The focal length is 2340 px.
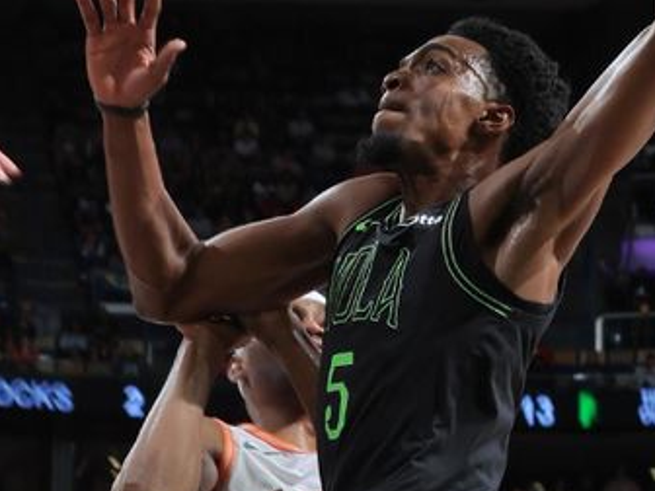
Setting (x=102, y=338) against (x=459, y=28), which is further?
(x=102, y=338)

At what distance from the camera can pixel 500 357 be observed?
4.33 metres

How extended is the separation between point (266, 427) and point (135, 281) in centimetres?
148

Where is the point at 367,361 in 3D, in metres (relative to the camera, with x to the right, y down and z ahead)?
(0.07, 0.22, 4.34)

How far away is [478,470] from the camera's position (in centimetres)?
431

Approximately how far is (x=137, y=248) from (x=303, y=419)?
5.06 ft

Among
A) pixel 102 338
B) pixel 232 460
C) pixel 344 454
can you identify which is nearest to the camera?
pixel 344 454

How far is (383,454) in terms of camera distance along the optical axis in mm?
4286

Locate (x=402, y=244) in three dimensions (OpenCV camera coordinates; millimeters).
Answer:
(144, -2, 4500)

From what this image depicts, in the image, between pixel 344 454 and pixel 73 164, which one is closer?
pixel 344 454

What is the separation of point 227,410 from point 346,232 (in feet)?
79.3

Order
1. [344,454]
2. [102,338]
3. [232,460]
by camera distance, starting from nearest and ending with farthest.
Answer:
[344,454]
[232,460]
[102,338]

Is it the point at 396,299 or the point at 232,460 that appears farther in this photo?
the point at 232,460

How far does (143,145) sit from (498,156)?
738 mm

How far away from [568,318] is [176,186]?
5600 millimetres

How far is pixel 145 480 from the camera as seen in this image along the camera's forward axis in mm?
5651

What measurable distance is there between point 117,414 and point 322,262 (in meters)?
23.5

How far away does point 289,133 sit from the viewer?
33206 millimetres

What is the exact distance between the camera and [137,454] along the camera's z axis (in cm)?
568

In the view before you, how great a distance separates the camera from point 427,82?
468cm

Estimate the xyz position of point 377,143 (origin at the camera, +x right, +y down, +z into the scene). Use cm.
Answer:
(10, -20, 462)

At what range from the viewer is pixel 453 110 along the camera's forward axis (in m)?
4.68

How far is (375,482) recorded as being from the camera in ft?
14.0
